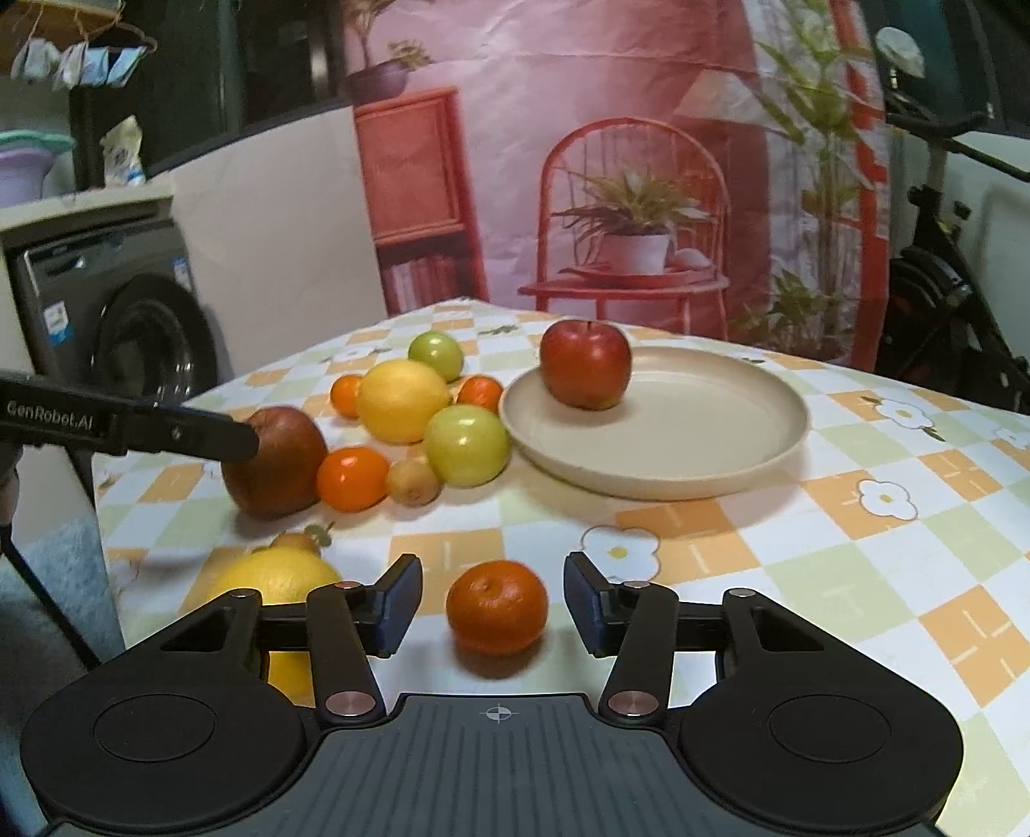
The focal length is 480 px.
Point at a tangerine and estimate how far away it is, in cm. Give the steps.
Pixel: (497, 606)
Opposite edges: (447, 617), (548, 601)
Size in the image = √((548 − 447)² + (617 − 601)²) = 102 px
True size ≈ 3.6 cm
Depth = focal length × true size ÷ size in the image = 480 × 3.6 ÷ 102 = 16.9 cm
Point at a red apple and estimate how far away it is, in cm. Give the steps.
Pixel: (584, 364)
Opposite edges: (540, 362), (632, 367)
Size in the image = √((632 − 540)² + (367 − 362)²) = 92 px
True size ≈ 6.1 cm
Depth = focal length × true size ÷ size in the image = 480 × 6.1 ÷ 92 = 31.8 cm
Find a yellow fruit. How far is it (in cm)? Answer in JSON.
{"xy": [277, 580], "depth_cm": 14.3}
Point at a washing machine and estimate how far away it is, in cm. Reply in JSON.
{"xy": [129, 310], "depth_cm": 87.3}
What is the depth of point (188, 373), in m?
1.126
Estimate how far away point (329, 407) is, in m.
0.403
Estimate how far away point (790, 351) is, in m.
0.986
